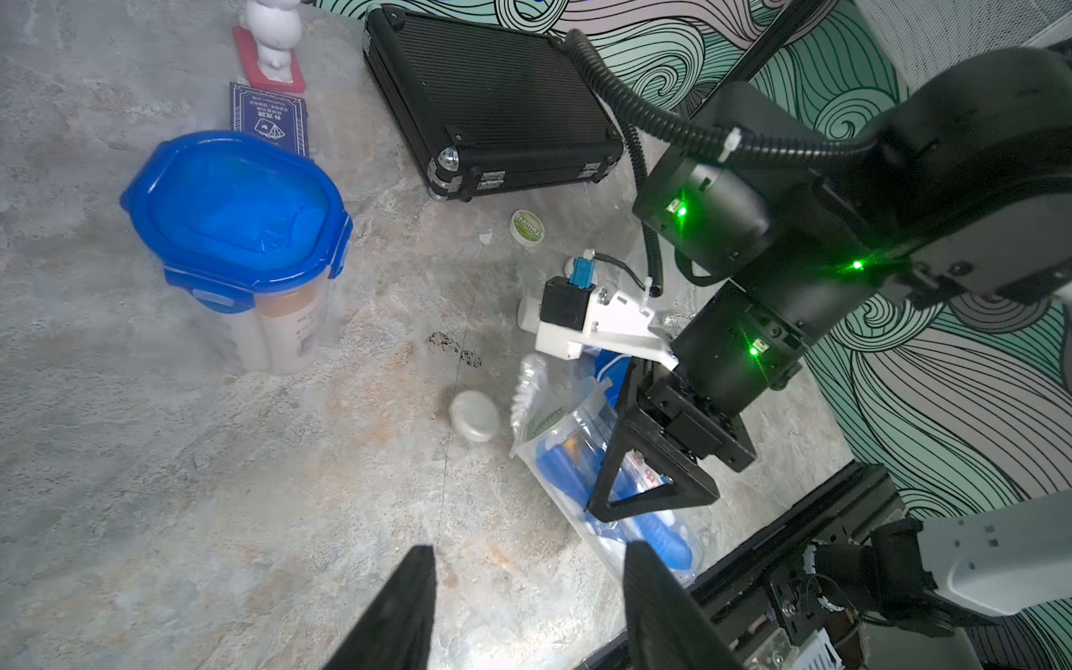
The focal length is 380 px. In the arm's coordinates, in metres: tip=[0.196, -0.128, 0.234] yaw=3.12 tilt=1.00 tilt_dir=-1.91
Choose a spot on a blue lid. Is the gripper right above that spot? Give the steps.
Blue lid: at (236, 210)
Going straight down, the gripper lands at: (393, 545)
Gap right in the picture: about -0.115 m
Gap up in the picture: about 0.138 m
Picture right, in the arm's axes = (cos(yaw), sin(yaw)) = (cos(3.12), sin(3.12)) = (-1.000, 0.022)
Picture up, in the arm's axes = (-sin(yaw), cos(yaw)) = (-0.022, -1.000)
Move = gap right * picture right + gap up * picture up = -0.115 * (-1.000, 0.022) + 0.138 * (-0.022, -1.000) = (0.112, -0.141) m
New position = tip + move = (0.196, -0.128) + (0.112, -0.141) = (0.308, -0.269) m
Distance to move = sqrt(0.112^2 + (-0.141)^2) = 0.180 m
Lined up (within 0.02 m)? 0.180 >= 0.02, so no
